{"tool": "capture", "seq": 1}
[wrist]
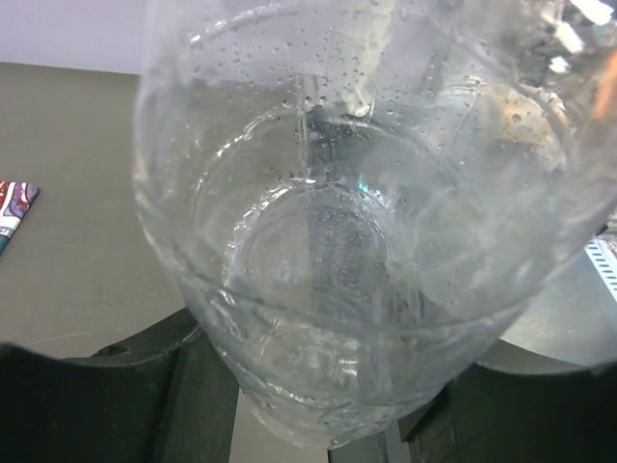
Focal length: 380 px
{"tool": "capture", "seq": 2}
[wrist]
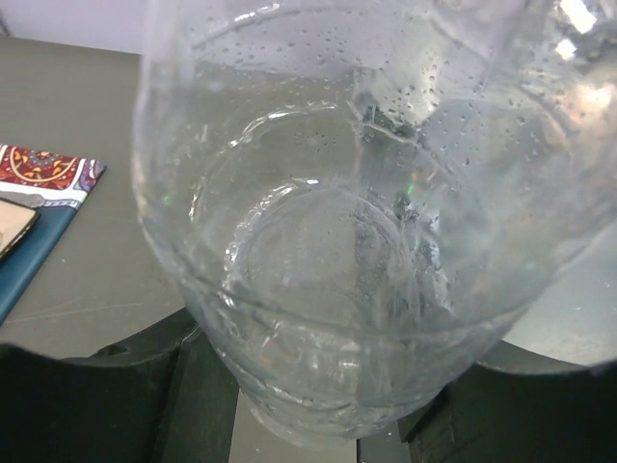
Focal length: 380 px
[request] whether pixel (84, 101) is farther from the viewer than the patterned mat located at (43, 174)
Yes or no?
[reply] Yes
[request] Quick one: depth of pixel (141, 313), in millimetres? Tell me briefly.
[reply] 446 millimetres, roughly.
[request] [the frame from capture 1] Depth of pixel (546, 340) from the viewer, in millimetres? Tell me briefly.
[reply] 509 millimetres.
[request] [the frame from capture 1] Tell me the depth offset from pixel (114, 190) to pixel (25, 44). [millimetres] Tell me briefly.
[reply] Something like 143 millimetres.
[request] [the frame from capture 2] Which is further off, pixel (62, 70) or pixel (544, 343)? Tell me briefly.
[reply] Pixel (62, 70) is farther.
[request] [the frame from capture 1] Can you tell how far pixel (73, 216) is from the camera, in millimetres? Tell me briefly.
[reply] Its depth is about 512 millimetres.
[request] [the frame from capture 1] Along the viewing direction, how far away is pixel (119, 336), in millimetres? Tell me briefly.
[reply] 427 millimetres or so.
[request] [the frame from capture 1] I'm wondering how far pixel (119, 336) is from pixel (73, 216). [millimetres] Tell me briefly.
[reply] Around 195 millimetres.
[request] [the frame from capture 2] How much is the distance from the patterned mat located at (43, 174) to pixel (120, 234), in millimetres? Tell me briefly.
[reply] ~159 millimetres
